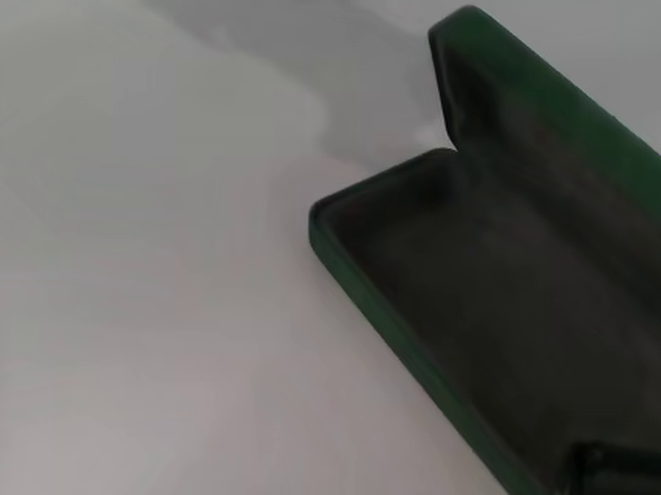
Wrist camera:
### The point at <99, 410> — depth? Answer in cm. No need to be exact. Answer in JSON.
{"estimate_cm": 28}

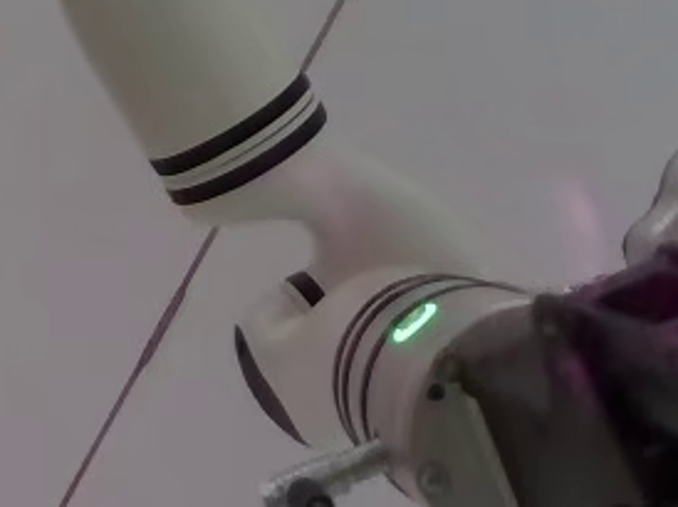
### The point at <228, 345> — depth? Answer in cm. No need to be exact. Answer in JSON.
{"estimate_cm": 71}

